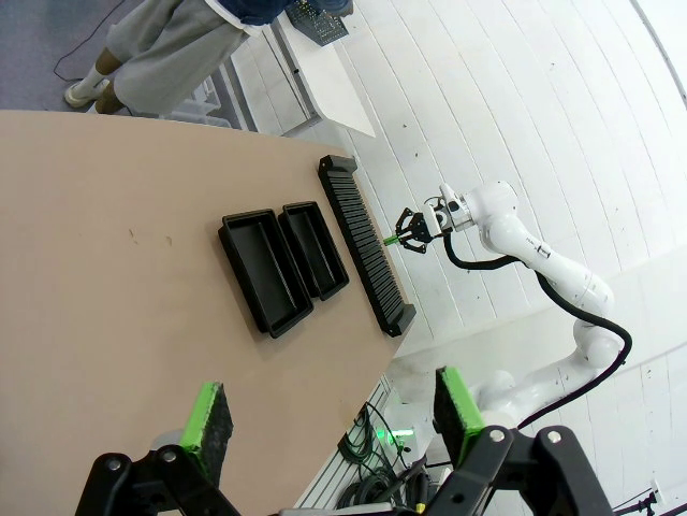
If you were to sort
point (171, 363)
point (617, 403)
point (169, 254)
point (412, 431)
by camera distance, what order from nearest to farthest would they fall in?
point (171, 363) → point (169, 254) → point (412, 431) → point (617, 403)

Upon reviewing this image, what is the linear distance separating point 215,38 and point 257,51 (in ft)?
5.171

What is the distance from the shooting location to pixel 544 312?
1851 millimetres

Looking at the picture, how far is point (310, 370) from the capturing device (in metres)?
0.638

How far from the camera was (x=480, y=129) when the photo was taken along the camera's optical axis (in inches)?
75.98

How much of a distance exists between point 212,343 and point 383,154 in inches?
74.55

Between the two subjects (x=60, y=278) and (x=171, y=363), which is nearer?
(x=60, y=278)

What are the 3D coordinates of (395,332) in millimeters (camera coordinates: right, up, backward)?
(136, -177, -964)

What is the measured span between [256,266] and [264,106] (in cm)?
214.7

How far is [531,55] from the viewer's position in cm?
171.9

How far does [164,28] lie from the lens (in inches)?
41.41

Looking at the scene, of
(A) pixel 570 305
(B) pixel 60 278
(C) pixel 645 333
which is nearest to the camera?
(B) pixel 60 278

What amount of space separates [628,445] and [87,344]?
2799 millimetres

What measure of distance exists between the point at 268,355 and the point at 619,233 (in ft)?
6.504

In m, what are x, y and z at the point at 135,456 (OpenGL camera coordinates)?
(-0.206, -0.193, -0.316)

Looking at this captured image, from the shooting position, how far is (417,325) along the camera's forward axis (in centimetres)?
220.1

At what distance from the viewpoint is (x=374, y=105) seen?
2.147m

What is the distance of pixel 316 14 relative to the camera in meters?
1.303

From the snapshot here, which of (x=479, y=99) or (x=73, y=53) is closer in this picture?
(x=73, y=53)

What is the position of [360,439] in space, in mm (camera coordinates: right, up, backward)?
(48, -463, -950)

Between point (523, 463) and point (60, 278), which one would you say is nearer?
point (523, 463)

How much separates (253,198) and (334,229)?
0.285m

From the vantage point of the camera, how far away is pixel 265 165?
742 mm
